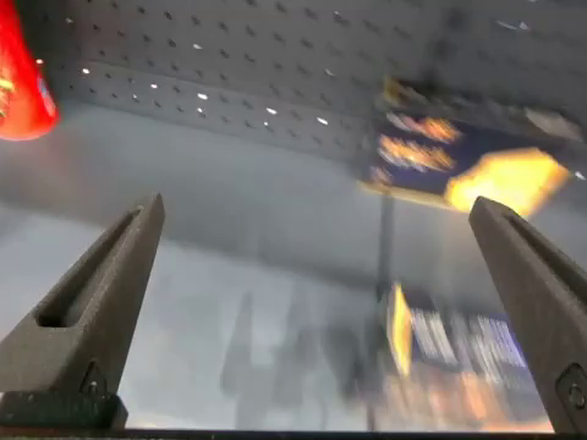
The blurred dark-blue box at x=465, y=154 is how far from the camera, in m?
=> ~0.38 metres
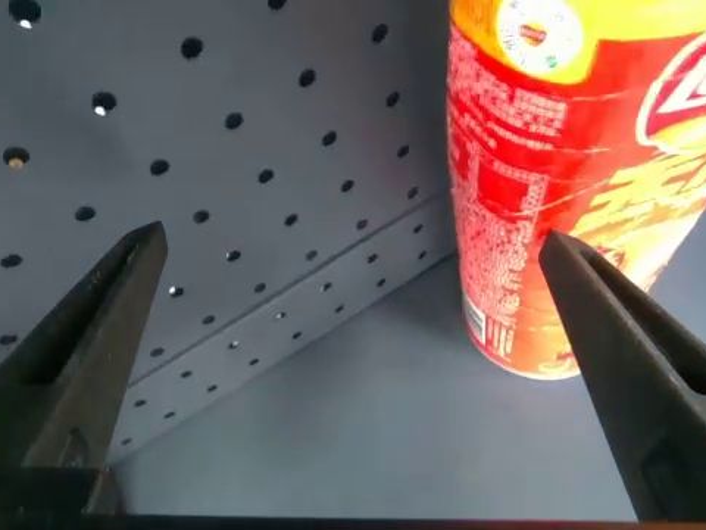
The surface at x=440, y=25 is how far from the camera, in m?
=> ~0.15 metres
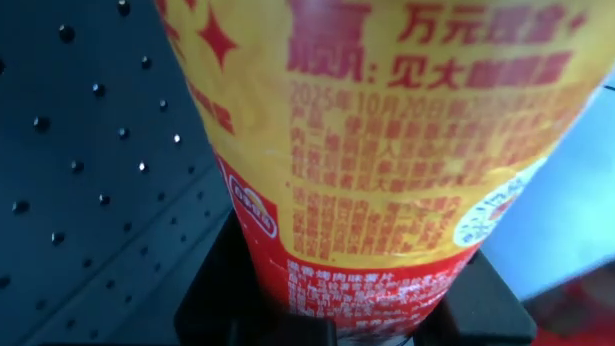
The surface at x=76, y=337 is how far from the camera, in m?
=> ~0.18 metres
